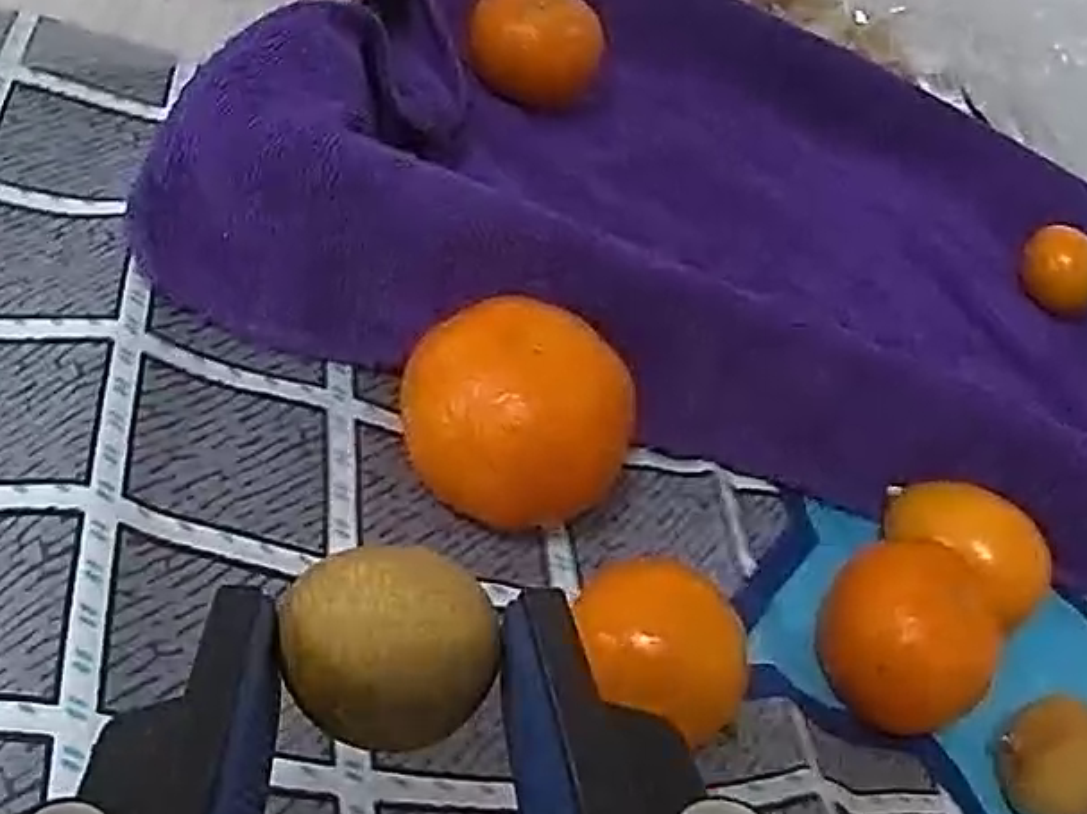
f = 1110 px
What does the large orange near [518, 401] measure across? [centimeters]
roughly 4.2 centimeters

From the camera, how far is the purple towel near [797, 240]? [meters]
0.316 meters, roughly.

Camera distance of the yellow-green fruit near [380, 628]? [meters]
0.110 meters or so.

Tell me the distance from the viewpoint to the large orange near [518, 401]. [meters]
Its depth is about 0.184 meters.

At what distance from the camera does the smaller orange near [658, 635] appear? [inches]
The camera is 6.4 inches from the smaller orange near [658, 635].

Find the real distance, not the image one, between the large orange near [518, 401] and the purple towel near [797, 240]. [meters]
It comes to 0.171 meters.

